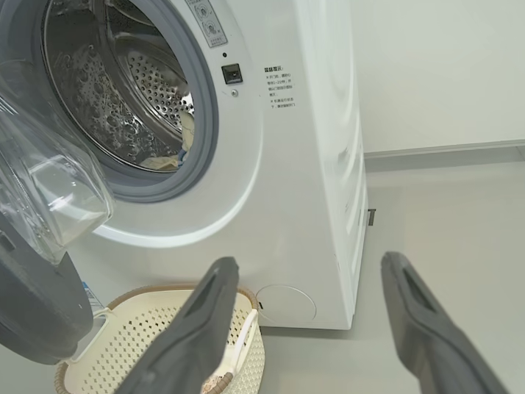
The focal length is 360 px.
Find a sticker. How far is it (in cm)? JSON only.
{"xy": [280, 88], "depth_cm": 40.5}
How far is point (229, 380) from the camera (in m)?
0.445
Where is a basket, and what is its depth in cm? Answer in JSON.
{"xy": [140, 312], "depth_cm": 65.4}
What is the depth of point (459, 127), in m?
1.027
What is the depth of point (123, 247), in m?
0.620
